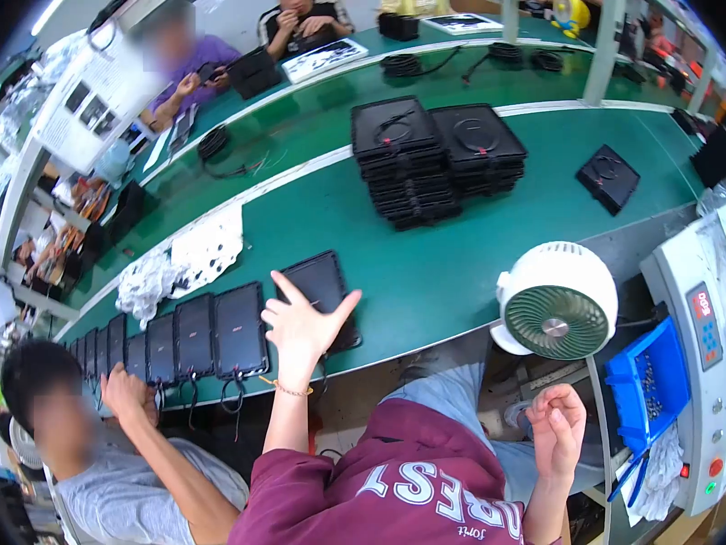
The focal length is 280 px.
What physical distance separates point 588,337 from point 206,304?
62.8 centimetres

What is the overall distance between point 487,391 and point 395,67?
49.21 inches

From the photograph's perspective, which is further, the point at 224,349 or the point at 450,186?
the point at 224,349

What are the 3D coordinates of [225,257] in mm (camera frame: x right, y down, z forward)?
(-286, -33, 530)

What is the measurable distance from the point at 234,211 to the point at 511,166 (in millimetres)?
559

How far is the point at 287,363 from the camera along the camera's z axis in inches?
12.86

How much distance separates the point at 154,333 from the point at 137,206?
0.62m

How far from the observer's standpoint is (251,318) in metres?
0.46

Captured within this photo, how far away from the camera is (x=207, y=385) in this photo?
17.09 inches

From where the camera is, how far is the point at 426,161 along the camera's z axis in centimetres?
35.9

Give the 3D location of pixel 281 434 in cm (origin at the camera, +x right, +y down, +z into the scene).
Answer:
(-10.6, 20.5, 30.2)

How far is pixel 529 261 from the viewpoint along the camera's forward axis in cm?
27.7

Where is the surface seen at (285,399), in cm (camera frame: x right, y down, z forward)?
(-9.7, 15.5, 30.8)

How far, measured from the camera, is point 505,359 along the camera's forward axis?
3.294 feet

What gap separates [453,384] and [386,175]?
0.41 meters

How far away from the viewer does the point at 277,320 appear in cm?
37.8

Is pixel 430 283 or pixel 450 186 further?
pixel 430 283

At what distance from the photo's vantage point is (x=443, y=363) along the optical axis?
548mm

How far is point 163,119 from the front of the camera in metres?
0.99

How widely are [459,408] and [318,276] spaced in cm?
36.4
